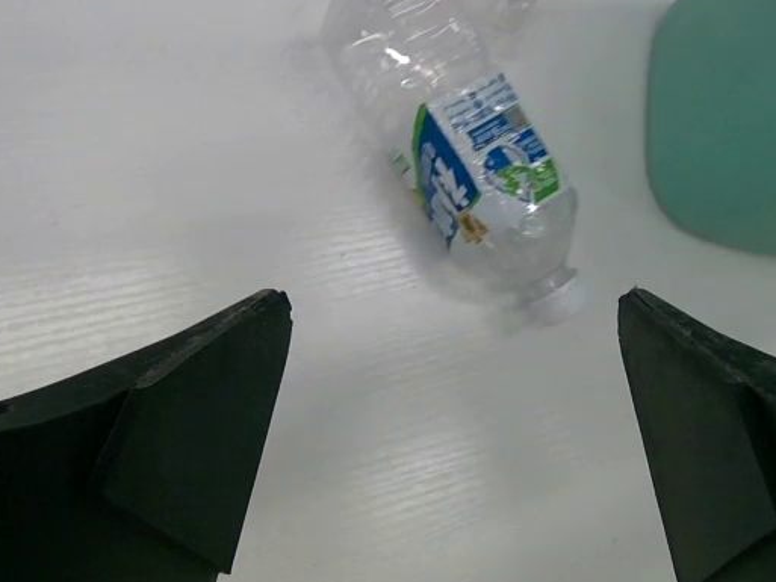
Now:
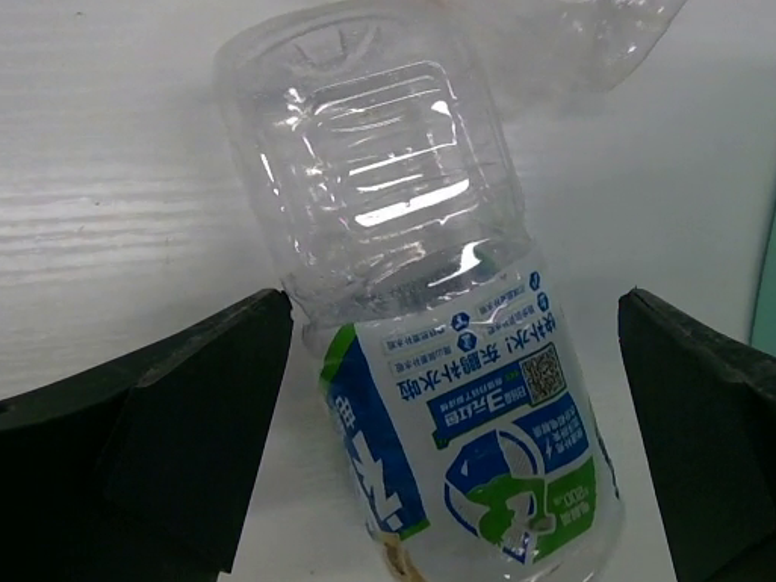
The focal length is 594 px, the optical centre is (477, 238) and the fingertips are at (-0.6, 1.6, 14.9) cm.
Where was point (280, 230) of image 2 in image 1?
[369, 97]
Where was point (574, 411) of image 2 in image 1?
[535, 137]
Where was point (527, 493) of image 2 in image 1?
[524, 173]
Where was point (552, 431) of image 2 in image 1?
[528, 144]
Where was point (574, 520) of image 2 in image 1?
[548, 185]
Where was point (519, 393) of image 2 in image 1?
[507, 126]
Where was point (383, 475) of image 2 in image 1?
[454, 176]
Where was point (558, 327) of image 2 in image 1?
[519, 97]
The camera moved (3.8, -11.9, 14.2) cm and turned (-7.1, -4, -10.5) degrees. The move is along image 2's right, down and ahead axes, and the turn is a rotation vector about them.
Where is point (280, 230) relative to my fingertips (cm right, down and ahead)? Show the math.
Same point in image 1: (369, 97)
Lens distortion: small
With the camera's turn undone = (369, 97) rotated by (7.1, 4, 10.5) degrees = (443, 4)
Parallax in y = 4 − 230 = -226 px
Pixels from centre = 4 − 238 = -234 px
Depth = (focal length × move down − pixels from centre × move ahead) ÷ parallax = (594 × (-11.9) − (-234) × 14.2) ÷ (-226) = (-7068.6 − (-3322.8)) ÷ (-226) = -3745.8 ÷ (-226) = 16.6 cm
Right of the camera = (x − centre x) × depth ÷ focal length = (280 − 477) × 16.6 ÷ 594 = -5.5 cm
Down from the camera = (y − centre y) × depth ÷ focal length = (230 − 238) × 16.6 ÷ 594 = -0.2 cm
From the fingertips = (right, down, depth) − fingertips = (-5.5, -0.2, 16.6) − (-0.6, 1.6, 14.9) = (-4.9, -1.8, 1.7) cm
If I closed now, would that point be between the fingertips? no
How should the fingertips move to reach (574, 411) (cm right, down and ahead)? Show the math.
Same point in image 1: (535, 137)
Lens distortion: small
With the camera's turn undone = (535, 137) rotated by (7.1, 4, 10.5) degrees = (604, 75)
Parallax in y = 75 − 411 = -336 px
Pixels from centre = 75 − 238 = -163 px
Depth = (focal length × move down − pixels from centre × move ahead) ÷ parallax = (594 × (-11.9) − (-163) × 14.2) ÷ (-336) = (-7068.6 − (-2314.6)) ÷ (-336) = -4754 ÷ (-336) = 14.1 cm
Right of the camera = (x − centre x) × depth ÷ focal length = (574 − 477) × 14.1 ÷ 594 = 2.3 cm
Down from the camera = (y − centre y) × depth ÷ focal length = (411 − 238) × 14.1 ÷ 594 = 4.1 cm
From the fingertips = (right, down, depth) − fingertips = (2.3, 4.1, 14.1) − (-0.6, 1.6, 14.9) = (2.9, 2.5, -0.8) cm
If I closed now, would that point be between the fingertips? maybe
